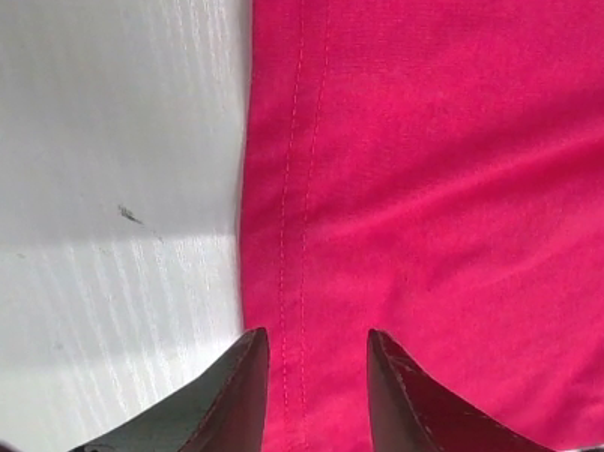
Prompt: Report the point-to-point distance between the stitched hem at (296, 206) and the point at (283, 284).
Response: 2.6 cm.

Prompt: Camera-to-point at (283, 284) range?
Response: 17.5 cm.

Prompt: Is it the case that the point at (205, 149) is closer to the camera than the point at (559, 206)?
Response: Yes.

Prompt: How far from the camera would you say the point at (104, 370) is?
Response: 18.1 cm.

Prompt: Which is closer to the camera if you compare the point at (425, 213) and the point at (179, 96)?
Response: The point at (179, 96).

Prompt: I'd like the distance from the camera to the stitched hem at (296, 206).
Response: 16.5 cm.

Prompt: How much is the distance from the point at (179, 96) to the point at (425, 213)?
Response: 7.8 cm.

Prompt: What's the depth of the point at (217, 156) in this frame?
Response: 15.8 cm.

